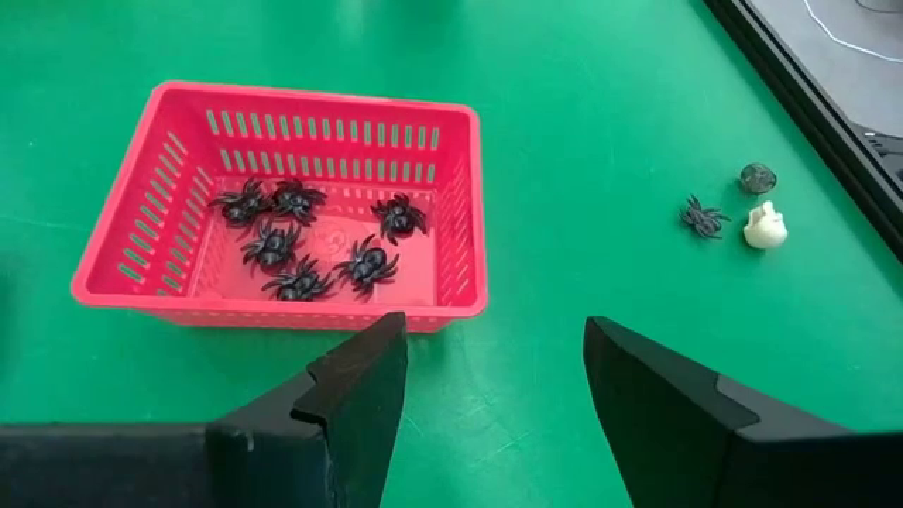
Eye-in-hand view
To line up with the cream skull @ (764, 225), the gripper must shift right.
The separation between the fingertips and the red basket @ (466, 212) measures 11 centimeters.
The cream skull @ (764, 225) has a depth from the camera of 28 centimeters.
